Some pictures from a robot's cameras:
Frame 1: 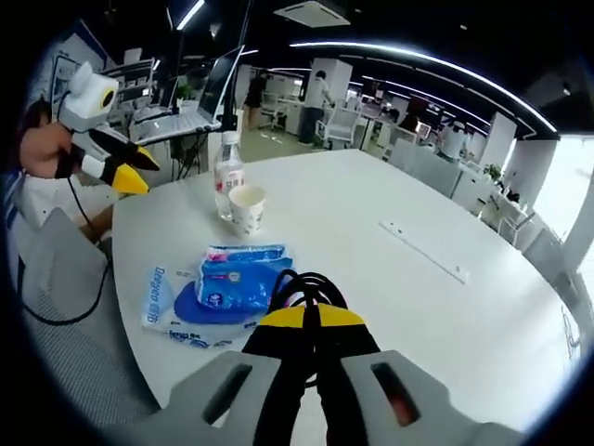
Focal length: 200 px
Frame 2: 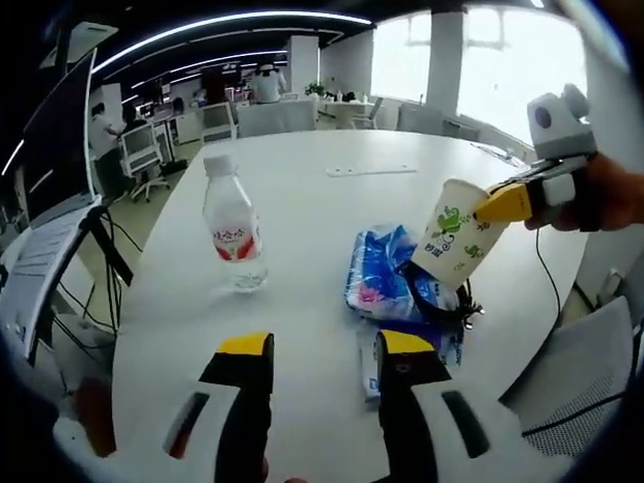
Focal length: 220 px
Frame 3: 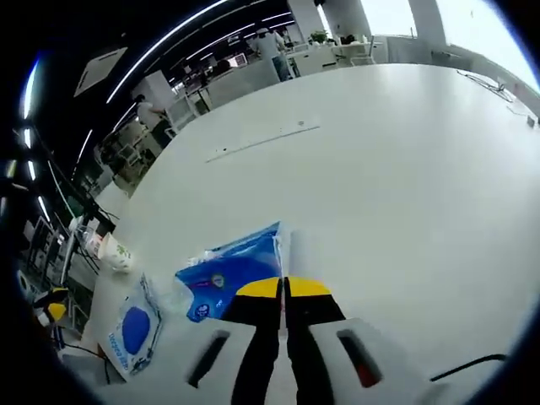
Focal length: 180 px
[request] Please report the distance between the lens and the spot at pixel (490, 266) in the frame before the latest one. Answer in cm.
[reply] 30.4 cm
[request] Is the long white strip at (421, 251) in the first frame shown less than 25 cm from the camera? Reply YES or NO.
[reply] NO
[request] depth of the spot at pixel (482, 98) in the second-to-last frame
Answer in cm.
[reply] 170.6 cm
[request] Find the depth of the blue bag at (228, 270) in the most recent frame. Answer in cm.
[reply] 15.6 cm
